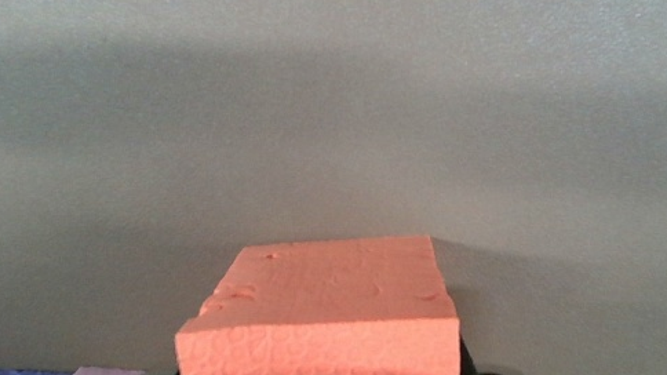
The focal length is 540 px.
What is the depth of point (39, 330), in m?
0.18
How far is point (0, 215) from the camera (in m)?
0.17
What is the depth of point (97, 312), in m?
0.18
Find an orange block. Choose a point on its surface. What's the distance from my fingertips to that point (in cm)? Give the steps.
Where the fingertips would meet: at (336, 331), depth ≈ 16.4 cm
Orange block: at (320, 355), depth ≈ 10.7 cm
Forward = object depth − fingertip depth = 10.7 − 16.4 = -5.7 cm
Right of the fingertips ≈ 0.1 cm
Down from the fingertips ≈ -1.6 cm
Distance = √(forward² + right² + down²) = √((-5.7)² + 0.1² + (-1.6)²) = 5.9 cm
